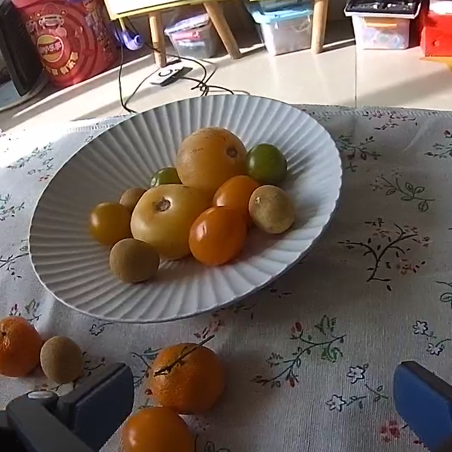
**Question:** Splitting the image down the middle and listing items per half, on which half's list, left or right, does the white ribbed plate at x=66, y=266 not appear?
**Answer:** right

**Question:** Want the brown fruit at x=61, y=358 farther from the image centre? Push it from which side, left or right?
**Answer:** right

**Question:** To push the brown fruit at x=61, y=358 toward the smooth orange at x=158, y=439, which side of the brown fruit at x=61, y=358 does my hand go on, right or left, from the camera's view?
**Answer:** left

